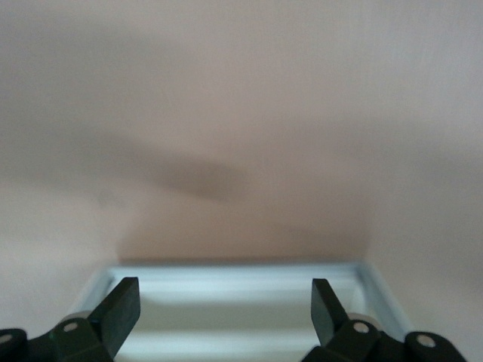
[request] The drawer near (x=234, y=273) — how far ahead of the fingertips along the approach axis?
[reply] 5.4 in ahead.
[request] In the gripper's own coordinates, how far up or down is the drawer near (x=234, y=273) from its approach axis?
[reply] Move the gripper 1.7 in down.
